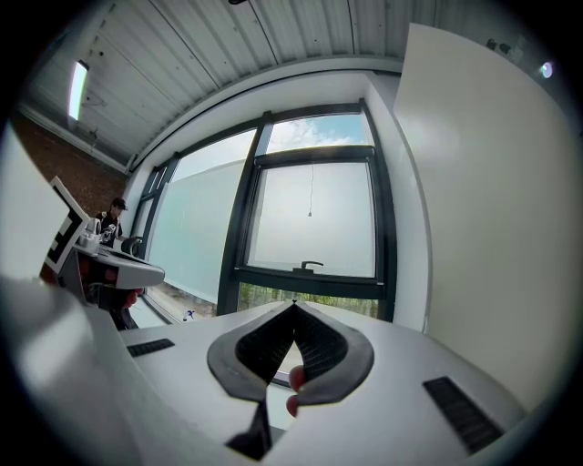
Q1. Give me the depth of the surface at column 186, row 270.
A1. 104.0 centimetres

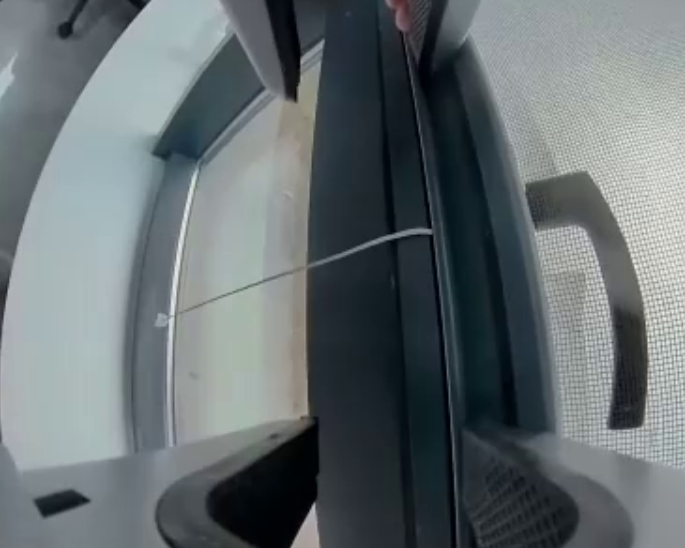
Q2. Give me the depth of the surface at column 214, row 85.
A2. 45.5 centimetres

